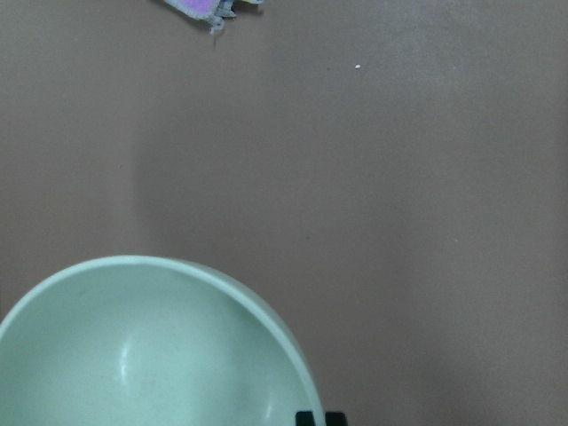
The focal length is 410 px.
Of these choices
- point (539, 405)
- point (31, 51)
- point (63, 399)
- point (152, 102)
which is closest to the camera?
point (63, 399)

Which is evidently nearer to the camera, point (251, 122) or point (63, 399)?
point (63, 399)

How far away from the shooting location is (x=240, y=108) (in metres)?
0.30

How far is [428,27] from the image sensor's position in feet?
0.88

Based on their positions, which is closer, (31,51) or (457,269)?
(457,269)

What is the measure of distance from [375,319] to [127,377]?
0.534 feet

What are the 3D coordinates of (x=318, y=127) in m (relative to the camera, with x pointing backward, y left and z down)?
(-0.287, -0.023, -0.059)

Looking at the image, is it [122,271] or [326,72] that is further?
[326,72]

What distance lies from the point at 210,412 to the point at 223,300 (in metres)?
0.06

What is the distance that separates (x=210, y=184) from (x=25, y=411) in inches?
6.92

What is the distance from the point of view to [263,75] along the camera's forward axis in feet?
0.96

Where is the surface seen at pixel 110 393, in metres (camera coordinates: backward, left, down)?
(-0.201, 0.086, 0.089)

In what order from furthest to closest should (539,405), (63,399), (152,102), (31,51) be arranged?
1. (31,51)
2. (152,102)
3. (539,405)
4. (63,399)

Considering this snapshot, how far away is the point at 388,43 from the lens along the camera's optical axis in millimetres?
274

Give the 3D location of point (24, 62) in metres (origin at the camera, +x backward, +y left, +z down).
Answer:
(-0.338, 0.216, -0.123)

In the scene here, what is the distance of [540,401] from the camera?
26.3cm

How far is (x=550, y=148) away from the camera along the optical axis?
0.838ft

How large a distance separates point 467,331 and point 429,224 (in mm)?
74

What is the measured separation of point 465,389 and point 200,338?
18.4cm

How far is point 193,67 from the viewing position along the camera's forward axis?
1.002ft

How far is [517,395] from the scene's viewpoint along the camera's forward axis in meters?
0.27

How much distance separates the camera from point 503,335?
266 millimetres

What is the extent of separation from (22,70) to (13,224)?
12.9cm
